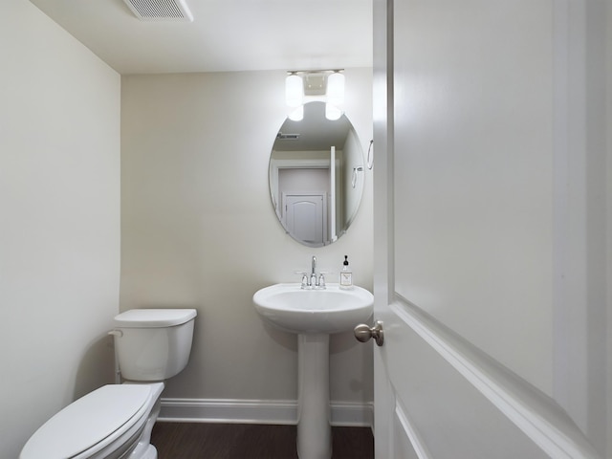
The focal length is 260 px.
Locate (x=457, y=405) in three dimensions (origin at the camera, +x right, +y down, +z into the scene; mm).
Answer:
(193, 225, 335)

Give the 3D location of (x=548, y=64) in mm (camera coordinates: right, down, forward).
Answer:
(192, -130, 208)

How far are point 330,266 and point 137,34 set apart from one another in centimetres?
161

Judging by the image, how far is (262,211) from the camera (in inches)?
64.5

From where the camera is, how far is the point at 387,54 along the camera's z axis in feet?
1.96

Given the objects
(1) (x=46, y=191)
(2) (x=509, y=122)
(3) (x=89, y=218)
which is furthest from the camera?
(3) (x=89, y=218)

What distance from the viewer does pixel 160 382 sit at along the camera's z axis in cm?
141

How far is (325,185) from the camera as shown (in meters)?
1.65

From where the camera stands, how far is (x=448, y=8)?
0.35 metres

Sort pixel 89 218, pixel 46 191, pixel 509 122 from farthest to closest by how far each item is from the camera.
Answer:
1. pixel 89 218
2. pixel 46 191
3. pixel 509 122

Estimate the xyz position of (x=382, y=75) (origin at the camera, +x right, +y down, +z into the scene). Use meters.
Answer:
(0.18, -0.37, 0.63)

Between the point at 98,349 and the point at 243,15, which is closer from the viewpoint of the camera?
the point at 243,15

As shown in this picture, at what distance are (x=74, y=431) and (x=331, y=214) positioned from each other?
1.45m

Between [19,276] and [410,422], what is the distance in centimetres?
153

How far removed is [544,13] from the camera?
0.70 ft

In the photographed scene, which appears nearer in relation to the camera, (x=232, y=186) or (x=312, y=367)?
(x=312, y=367)

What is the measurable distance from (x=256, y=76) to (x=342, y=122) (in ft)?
1.98

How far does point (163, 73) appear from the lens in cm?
165

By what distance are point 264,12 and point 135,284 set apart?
165cm

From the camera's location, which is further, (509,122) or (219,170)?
(219,170)

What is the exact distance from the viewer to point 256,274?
163 centimetres

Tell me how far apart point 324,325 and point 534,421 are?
37.8 inches

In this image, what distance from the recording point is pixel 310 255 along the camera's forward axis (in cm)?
163
